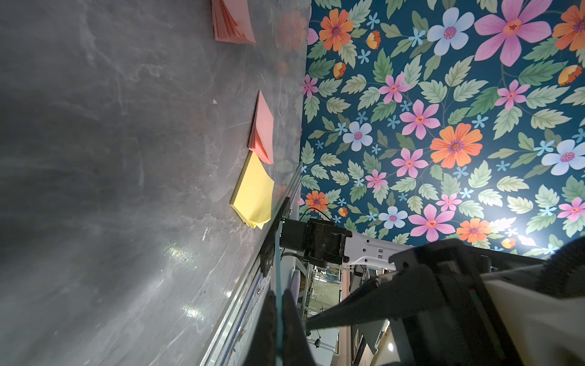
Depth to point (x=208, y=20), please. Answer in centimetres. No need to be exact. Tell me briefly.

In this image, the depth of point (x=208, y=20) is roughly 16 cm.

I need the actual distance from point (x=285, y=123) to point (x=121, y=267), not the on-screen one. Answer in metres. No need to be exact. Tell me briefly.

The 3D distance between point (x=285, y=123) and point (x=121, y=267) comes to 0.37 m.

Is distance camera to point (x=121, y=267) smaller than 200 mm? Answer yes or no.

yes

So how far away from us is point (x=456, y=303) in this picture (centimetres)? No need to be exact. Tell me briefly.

The range from the camera to point (x=456, y=303) is 10 cm.

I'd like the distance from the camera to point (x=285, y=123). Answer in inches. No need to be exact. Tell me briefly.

Relative to the camera, point (x=285, y=123) sits at a depth of 17 in.

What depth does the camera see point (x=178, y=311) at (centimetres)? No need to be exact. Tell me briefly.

Looking through the camera, point (x=178, y=311) is about 17 cm away.

